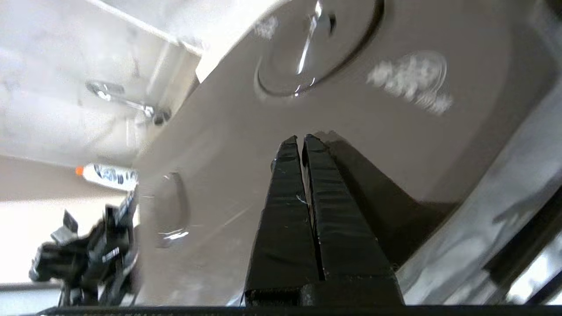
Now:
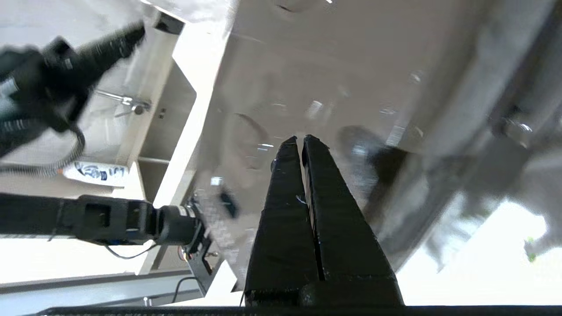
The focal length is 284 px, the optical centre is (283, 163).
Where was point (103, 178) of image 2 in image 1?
[120, 181]
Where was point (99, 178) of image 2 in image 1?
[115, 182]
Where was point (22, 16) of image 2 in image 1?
[60, 29]
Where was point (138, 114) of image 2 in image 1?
[158, 124]
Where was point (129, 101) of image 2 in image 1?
[150, 110]
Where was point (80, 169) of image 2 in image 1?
[99, 172]
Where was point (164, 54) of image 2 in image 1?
[187, 68]
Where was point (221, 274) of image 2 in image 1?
hidden
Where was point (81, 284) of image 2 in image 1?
hidden
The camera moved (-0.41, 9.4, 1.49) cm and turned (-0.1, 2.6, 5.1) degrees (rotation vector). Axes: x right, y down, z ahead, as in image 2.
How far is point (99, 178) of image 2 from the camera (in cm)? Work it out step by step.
In image 1: (115, 182)
Lens distortion: small
With the camera's turn undone = (115, 182) rotated by (0.1, -2.6, -5.1) degrees = (100, 198)
Disparity in y = 198 - 178 = 20 px
Pixels from centre = 198 - 163 = 35 px
Depth = (focal length * move down - pixels from centre * move ahead) / disparity = (284 * 9.4 - 35 * 1.49) / 20 = (2669.6 - 52.15) / 20 = 2617.45 / 20 = 130.9 cm
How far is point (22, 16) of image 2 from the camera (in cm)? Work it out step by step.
In image 1: (60, 29)
Lens distortion: small
With the camera's turn undone = (60, 29) rotated by (0.1, -2.6, -5.1) degrees = (26, 45)
Disparity in y = 45 - 16 = 29 px
Pixels from centre = 45 - 163 = -118 px
Depth = (focal length * move down - pixels from centre * move ahead) / disparity = (284 * 9.4 - (-118) * 1.49) / 29 = (2669.6 - (-175.82)) / 29 = 2845.42 / 29 = 98.1 cm
